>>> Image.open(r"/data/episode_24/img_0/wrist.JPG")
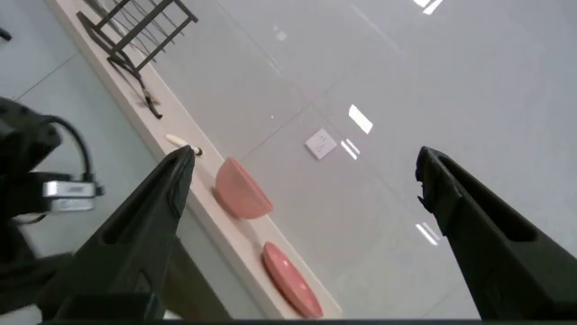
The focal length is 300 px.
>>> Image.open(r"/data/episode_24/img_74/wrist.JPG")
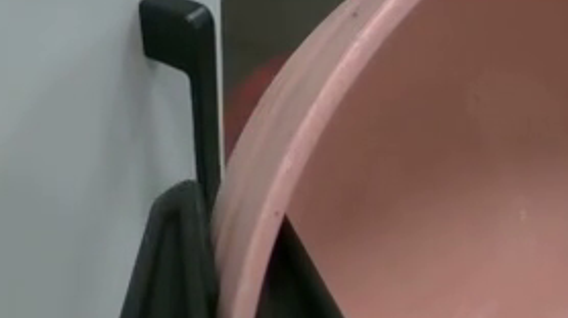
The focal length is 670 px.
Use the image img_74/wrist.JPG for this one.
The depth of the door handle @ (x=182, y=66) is 9.1 inches.
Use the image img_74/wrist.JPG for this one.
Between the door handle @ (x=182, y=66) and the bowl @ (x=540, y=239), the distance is 4.9 inches.
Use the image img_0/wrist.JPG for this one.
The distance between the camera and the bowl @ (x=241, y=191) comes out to 21.4 inches.
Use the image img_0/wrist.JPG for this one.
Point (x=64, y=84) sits 22.3 inches from the camera.
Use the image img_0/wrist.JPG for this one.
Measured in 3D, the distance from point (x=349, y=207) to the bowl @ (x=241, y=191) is 21.9 inches.
